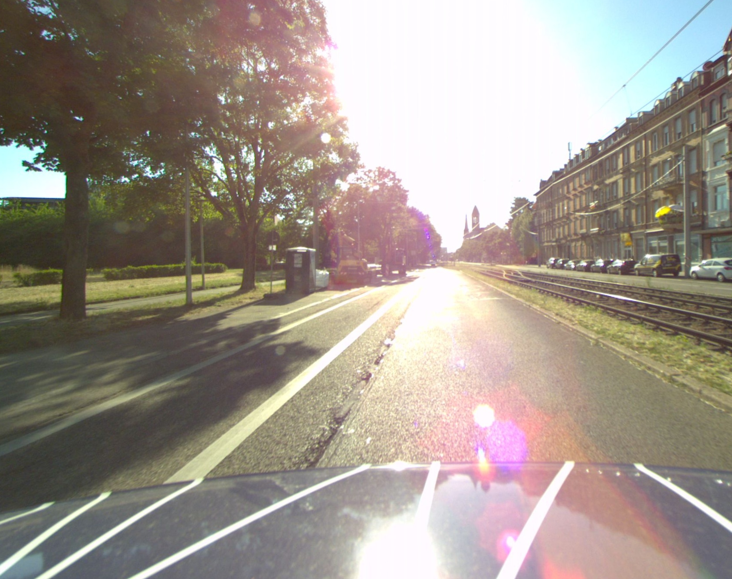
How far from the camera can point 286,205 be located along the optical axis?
20446mm

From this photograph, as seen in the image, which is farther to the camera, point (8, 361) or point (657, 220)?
point (657, 220)

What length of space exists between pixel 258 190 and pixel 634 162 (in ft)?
135

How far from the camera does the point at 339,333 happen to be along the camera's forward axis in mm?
9907

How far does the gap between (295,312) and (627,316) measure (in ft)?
35.1

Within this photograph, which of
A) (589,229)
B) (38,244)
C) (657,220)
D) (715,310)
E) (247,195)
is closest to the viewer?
(715,310)

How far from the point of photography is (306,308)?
610 inches

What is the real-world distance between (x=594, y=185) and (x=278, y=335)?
5504 centimetres

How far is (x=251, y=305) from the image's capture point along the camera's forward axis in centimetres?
1683

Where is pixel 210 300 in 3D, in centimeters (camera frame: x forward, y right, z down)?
(1709, -589, 37)

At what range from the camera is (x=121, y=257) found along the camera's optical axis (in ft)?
255

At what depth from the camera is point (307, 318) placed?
519 inches

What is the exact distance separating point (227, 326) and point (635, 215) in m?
44.3

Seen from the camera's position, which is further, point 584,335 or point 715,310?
point 715,310

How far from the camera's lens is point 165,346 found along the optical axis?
9378 mm

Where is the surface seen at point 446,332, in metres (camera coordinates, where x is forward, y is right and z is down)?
(9.25, 1.97, 1.01)

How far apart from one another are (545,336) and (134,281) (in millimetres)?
25073

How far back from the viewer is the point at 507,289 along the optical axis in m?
18.6

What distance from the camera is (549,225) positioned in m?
72.7

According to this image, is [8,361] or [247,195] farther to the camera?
[247,195]

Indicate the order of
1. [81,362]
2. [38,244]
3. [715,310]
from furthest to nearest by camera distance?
[38,244] > [715,310] > [81,362]

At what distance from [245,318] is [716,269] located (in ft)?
89.6

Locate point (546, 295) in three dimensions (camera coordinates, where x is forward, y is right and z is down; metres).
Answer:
(16.42, 8.05, 0.27)
